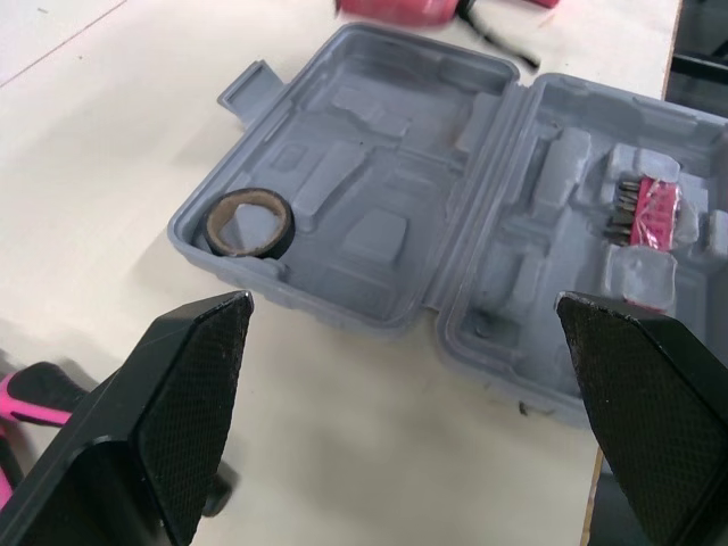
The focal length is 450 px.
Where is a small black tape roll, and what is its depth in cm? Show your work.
Position in the image: (221, 213)
Edges: (203, 220), (293, 224)
Size in the image = √((293 − 203)² + (224 − 220)²) = 90 px
Physical size ≈ 4.5 cm
Depth = focal length × physical size ÷ size in the image = 450 × 4.5 ÷ 90 = 22.5 cm
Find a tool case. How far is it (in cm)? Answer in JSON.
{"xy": [448, 188], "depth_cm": 23.6}
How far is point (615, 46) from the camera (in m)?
0.333
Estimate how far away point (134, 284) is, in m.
0.206
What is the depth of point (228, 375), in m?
0.085
